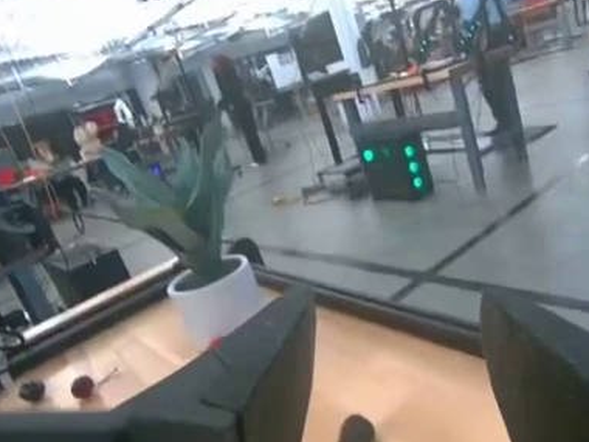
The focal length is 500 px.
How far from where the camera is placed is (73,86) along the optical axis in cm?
429.7

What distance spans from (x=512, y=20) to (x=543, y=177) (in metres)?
1.056

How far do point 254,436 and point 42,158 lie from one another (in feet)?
15.224

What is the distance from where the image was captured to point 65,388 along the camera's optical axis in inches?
23.51

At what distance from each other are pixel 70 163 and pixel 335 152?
2.141 metres

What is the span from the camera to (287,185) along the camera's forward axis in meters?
4.299

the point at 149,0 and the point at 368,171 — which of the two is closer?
the point at 368,171

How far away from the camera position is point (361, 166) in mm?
3454

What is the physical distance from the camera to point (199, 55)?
4452 mm

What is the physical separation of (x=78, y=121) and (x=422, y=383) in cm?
442.6

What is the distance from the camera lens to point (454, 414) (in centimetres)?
34.3

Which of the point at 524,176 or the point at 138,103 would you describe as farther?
the point at 138,103

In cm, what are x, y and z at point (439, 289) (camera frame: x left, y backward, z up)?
(-65.4, -217.7, -30.7)

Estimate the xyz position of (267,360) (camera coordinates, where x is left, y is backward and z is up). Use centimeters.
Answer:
(0.4, -7.0, -2.0)

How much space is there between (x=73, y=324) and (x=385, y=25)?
313.8 cm

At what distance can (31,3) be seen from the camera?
13.560 feet

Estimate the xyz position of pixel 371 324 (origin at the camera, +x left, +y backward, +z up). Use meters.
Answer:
(-0.078, -0.496, -0.105)

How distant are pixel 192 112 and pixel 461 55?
2427mm

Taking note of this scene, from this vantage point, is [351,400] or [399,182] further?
[399,182]

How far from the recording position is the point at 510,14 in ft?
10.086

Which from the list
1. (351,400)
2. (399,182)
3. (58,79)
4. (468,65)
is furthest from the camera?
(58,79)

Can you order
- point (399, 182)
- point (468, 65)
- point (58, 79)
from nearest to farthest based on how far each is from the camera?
point (468, 65)
point (399, 182)
point (58, 79)

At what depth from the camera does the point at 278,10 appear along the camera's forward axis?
14.286 ft
